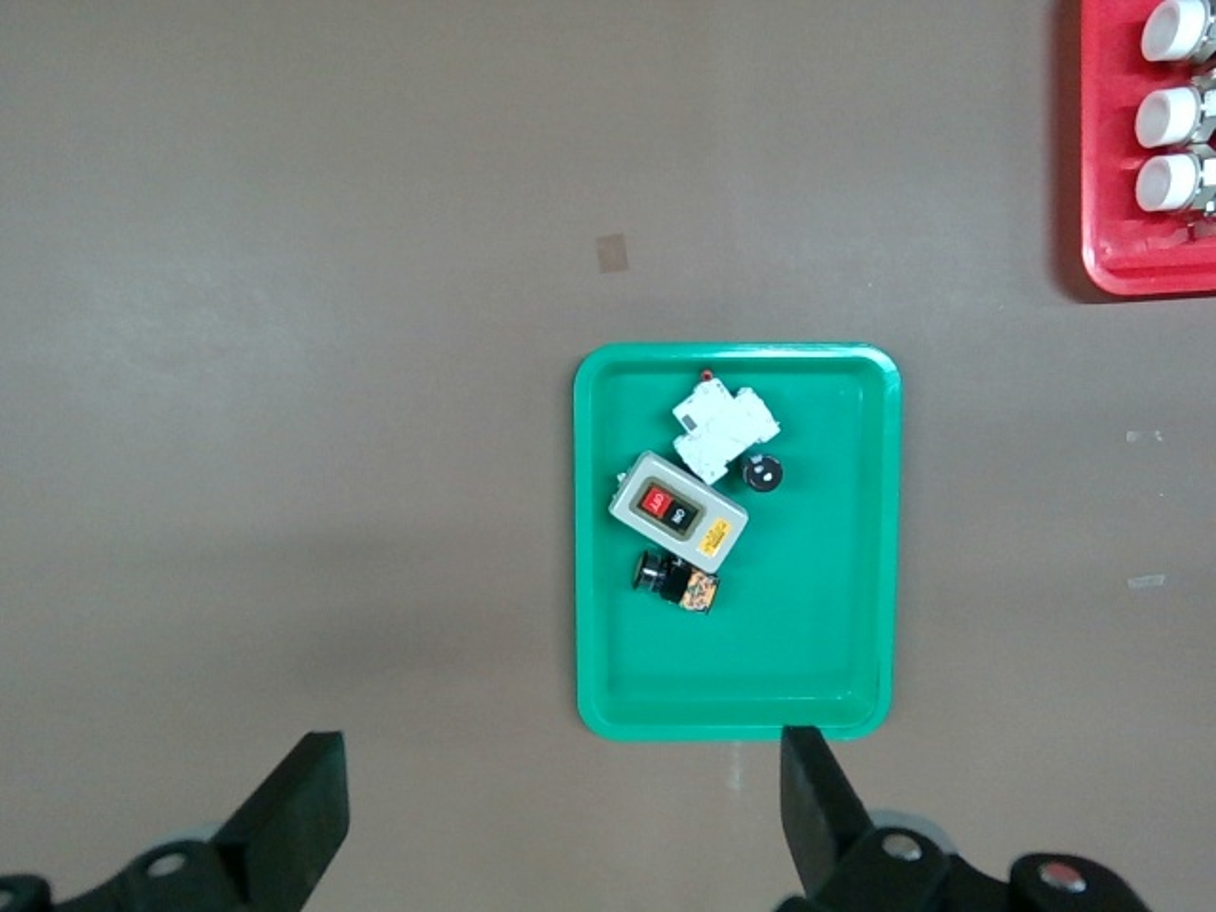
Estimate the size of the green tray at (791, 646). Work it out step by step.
Physical size ~ 32.7 cm
Edges: (737, 344), (737, 738)
Size in pixels = 738 - 344 = 394 px
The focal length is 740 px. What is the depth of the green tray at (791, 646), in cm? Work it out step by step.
Depth = focal length * physical size / size in pixels = 740 * 32.7 / 394 = 61.4 cm
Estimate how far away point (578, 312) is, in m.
0.60
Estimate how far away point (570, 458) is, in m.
0.62
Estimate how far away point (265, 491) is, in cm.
61.9
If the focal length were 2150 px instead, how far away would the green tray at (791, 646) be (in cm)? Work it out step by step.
Depth = focal length * physical size / size in pixels = 2150 * 32.7 / 394 = 178.4 cm
